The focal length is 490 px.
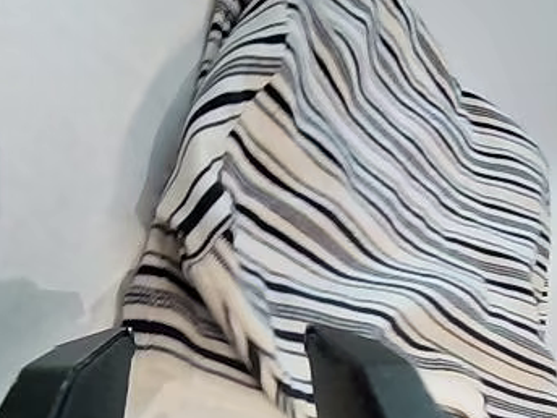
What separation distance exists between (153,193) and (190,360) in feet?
0.163

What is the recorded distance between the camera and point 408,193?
24.6 centimetres

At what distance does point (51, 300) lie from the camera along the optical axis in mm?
111

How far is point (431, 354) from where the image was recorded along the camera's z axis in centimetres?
22.1

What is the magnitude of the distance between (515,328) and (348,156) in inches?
6.13

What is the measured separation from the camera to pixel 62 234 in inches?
4.68

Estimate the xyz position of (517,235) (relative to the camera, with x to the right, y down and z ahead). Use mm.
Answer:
(145, 18, 320)

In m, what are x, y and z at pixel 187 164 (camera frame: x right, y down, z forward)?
(-0.025, -0.012, 0.135)

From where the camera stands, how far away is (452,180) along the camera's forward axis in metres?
0.283

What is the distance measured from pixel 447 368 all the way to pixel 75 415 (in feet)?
0.651

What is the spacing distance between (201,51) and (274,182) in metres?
0.050

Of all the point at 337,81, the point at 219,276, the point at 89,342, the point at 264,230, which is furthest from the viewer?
the point at 337,81

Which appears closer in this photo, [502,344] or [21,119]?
[21,119]

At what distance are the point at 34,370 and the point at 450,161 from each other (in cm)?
25.7

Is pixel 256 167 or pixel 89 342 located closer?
pixel 89 342

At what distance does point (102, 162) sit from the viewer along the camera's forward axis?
0.134m

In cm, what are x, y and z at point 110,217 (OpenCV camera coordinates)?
(-4.5, 0.2, 13.0)

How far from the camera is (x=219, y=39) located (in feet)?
0.588

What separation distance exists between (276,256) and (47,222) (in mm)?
74

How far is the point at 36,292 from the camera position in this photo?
4.31 inches

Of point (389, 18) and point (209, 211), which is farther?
point (389, 18)

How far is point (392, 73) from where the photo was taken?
25.9cm

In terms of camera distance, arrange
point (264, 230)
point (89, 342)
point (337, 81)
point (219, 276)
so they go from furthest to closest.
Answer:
point (337, 81) > point (264, 230) > point (219, 276) > point (89, 342)
